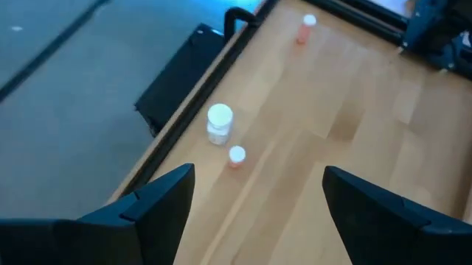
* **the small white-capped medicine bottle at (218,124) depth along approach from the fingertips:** 10.2 inches
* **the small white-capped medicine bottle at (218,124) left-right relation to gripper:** left
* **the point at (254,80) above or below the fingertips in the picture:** above
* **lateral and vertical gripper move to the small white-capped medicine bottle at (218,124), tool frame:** left by 1.6 inches / down by 2.2 inches
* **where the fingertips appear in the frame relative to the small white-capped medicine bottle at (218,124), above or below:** below
